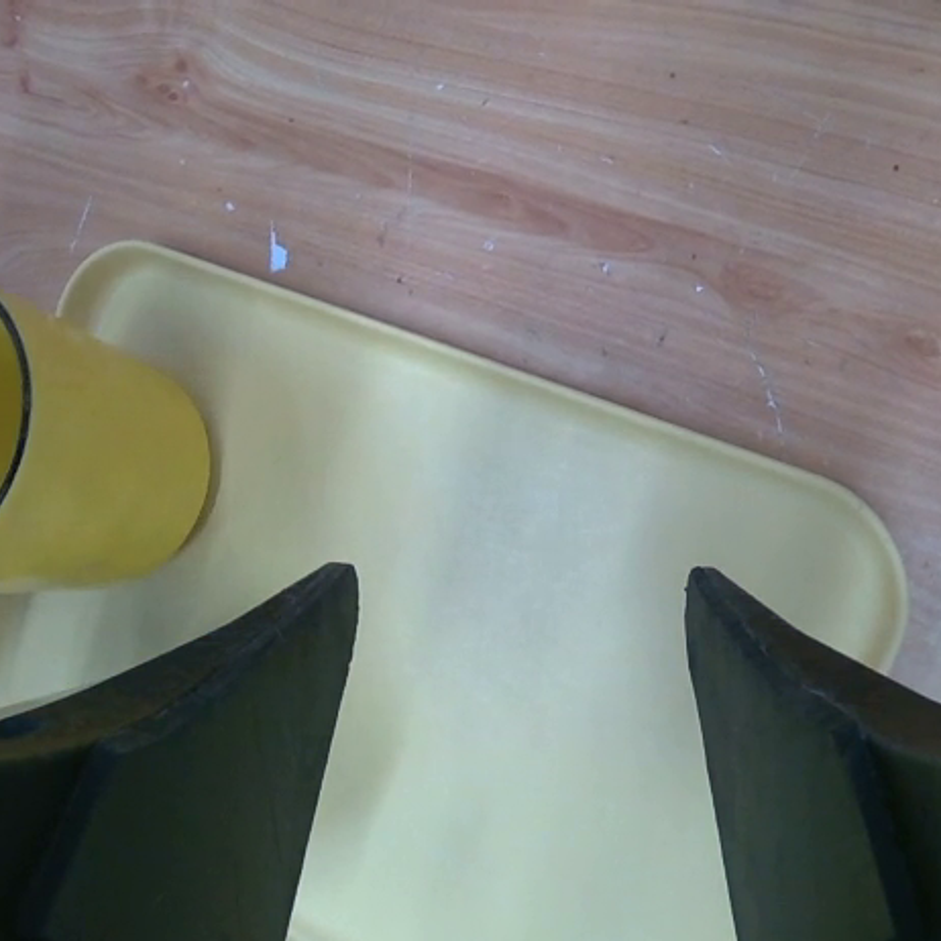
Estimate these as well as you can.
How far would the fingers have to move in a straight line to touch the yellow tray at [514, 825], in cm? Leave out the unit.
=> 13.4
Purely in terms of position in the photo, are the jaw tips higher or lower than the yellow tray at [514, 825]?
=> higher
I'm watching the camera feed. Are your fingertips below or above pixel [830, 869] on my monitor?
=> above
